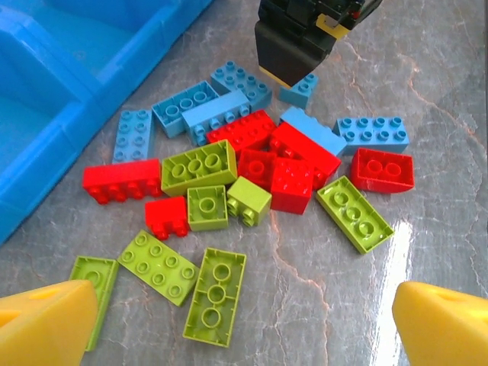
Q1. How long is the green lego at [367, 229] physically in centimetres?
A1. About 6.4 cm.

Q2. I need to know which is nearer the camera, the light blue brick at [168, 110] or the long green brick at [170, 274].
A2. The long green brick.

